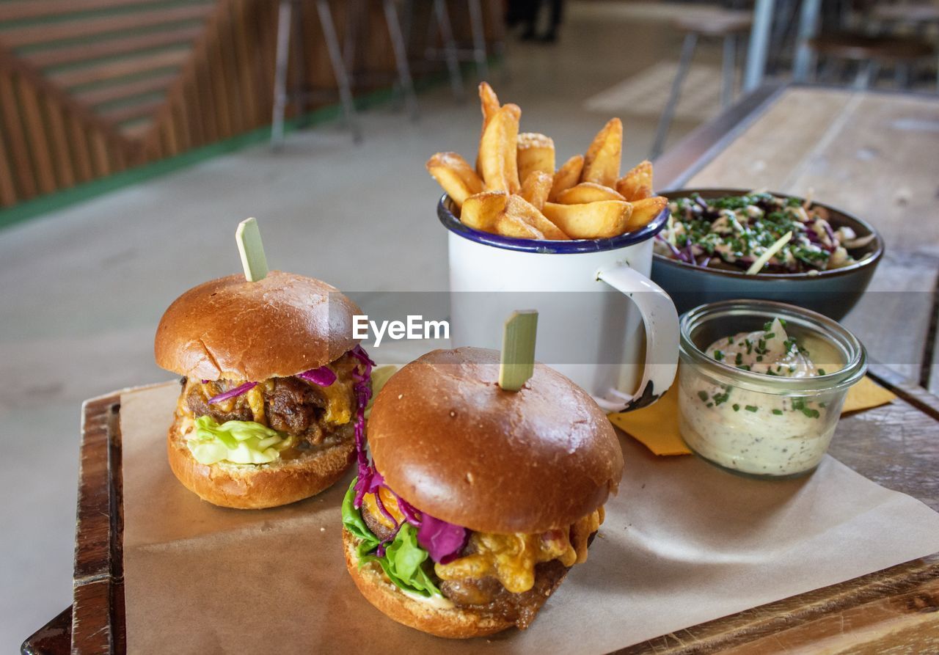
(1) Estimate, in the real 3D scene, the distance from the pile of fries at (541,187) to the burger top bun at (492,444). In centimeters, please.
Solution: about 14.9 centimeters
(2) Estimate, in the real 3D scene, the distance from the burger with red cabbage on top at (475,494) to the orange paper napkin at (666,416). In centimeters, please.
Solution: about 17.7 centimeters
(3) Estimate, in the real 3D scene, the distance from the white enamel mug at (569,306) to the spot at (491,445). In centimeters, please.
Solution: about 11.2 centimeters
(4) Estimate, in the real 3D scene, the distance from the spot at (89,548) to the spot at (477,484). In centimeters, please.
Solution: about 18.2 centimeters
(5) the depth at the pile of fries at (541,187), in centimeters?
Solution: about 48.7 centimeters
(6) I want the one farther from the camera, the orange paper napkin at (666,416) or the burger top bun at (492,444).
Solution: the orange paper napkin
